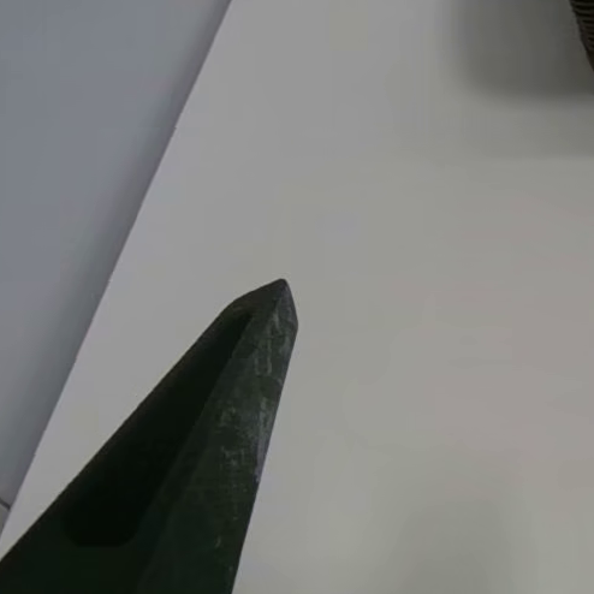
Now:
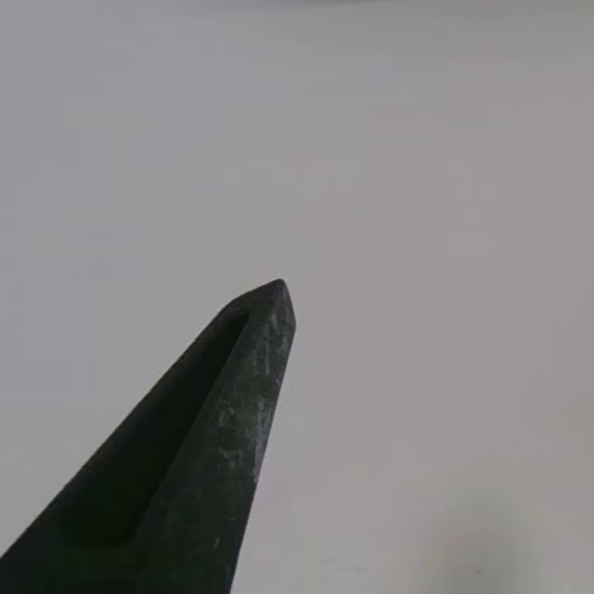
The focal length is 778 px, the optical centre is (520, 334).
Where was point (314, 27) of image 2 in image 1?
[568, 181]
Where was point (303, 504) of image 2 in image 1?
out of view
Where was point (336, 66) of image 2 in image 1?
[586, 230]
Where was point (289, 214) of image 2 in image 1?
[534, 395]
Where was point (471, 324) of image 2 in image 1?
out of view
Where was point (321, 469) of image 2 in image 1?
out of view
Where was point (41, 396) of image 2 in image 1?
[319, 554]
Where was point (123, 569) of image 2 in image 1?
on the gripper
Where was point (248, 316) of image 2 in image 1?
on the gripper
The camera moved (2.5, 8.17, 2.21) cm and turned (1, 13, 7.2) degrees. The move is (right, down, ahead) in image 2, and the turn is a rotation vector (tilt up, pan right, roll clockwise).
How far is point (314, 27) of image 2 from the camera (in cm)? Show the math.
Same point in image 1: (568, 181)
Lens distortion: small
With the camera's turn undone = (568, 181) rotated by (-1, -13, -7.2) degrees = (372, 199)
Disparity in y = 199 - 27 = 172 px
Pixels from centre = 199 - 334 = -135 px
Depth = (focal length × move down - pixels from centre × move ahead) / disparity = (778 × 8.17 - (-135) × 2.21) / 172 = (6356.26 - (-298.35)) / 172 = 6654.61 / 172 = 38.7 cm
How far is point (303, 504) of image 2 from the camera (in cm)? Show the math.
Same point in image 1: out of view, so can't triangulate
Estimated depth ≈ 22.7 cm
